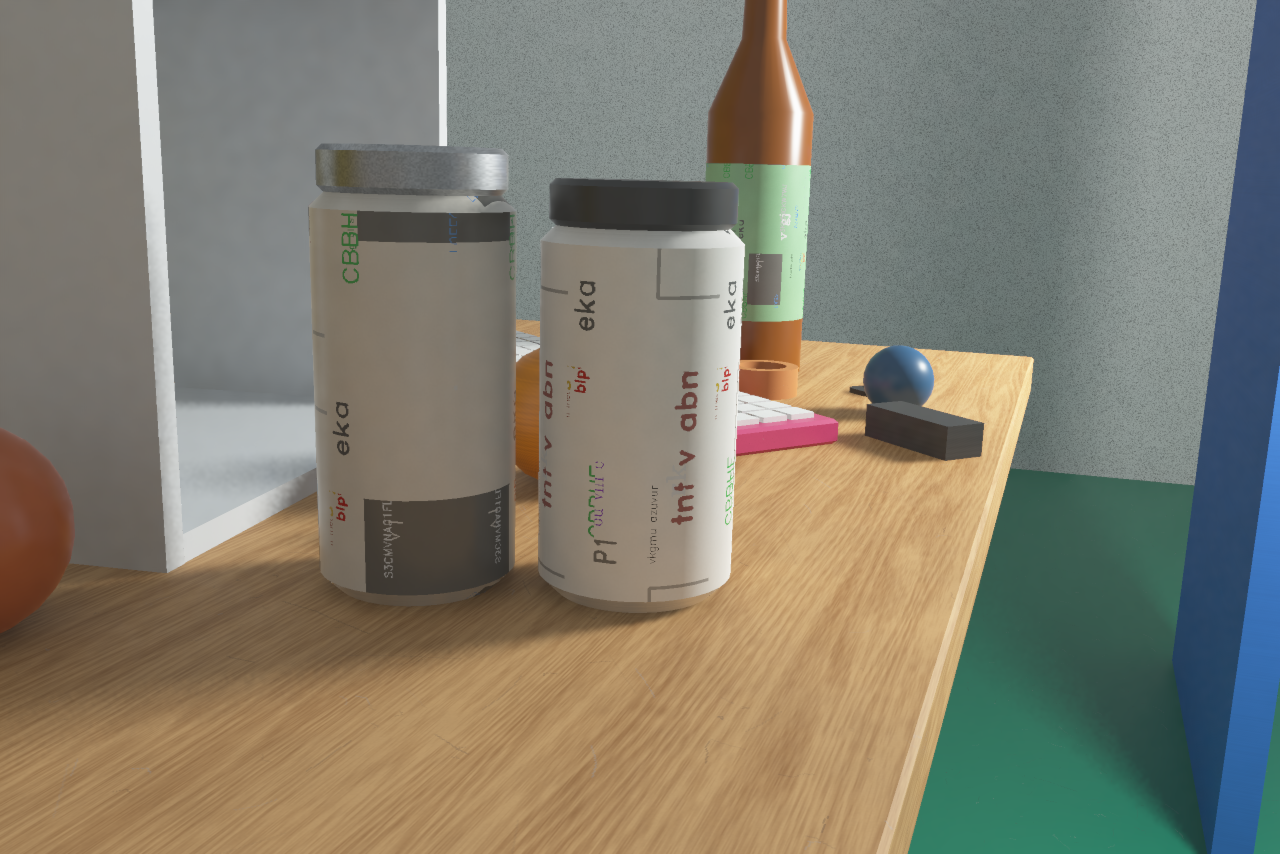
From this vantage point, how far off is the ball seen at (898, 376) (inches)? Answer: about 27.9 in
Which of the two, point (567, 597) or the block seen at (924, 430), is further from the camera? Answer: the block seen at (924, 430)
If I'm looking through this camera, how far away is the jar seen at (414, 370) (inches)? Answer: about 14.6 in
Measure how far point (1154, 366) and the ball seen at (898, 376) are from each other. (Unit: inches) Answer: about 121.9 in
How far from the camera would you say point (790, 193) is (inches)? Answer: about 33.0 in
